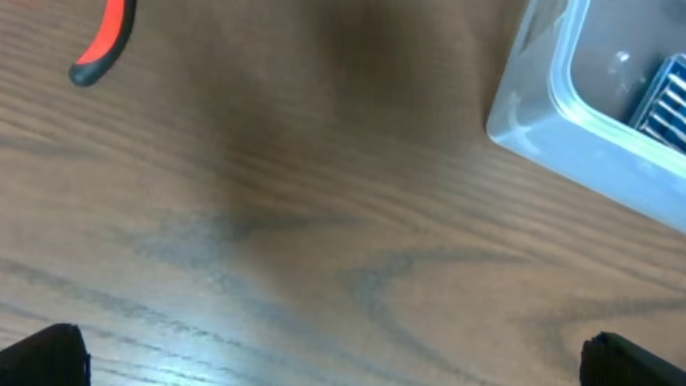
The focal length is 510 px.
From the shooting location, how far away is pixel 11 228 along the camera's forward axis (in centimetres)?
25.4

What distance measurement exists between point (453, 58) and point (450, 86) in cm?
1.8

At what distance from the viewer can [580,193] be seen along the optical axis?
11.92 inches

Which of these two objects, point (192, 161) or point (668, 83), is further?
point (668, 83)

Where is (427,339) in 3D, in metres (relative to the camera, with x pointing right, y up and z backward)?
(0.046, -0.080, -0.280)

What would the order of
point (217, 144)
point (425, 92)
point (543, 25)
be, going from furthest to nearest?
point (425, 92)
point (217, 144)
point (543, 25)

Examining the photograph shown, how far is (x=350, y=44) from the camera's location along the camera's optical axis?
292 mm

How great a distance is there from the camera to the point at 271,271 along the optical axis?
0.27 meters

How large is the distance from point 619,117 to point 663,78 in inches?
1.40

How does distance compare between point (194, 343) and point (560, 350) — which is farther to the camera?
point (560, 350)

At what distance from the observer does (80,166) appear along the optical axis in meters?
0.26

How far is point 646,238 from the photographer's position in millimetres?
306

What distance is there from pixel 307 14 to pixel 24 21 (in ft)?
0.50

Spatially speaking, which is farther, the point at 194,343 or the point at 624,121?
the point at 624,121

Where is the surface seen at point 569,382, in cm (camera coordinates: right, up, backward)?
(12.8, -10.7, -28.9)

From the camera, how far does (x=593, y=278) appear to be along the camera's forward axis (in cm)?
29.8

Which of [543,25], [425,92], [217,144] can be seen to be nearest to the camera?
[543,25]

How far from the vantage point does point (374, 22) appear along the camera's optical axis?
0.29 meters

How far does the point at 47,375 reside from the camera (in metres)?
0.08

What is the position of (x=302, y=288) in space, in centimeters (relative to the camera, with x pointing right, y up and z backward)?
(-2.2, -5.1, -27.2)

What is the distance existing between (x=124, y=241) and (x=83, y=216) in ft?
0.08

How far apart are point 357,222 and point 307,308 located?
0.05 meters

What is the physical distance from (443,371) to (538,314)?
0.06 metres
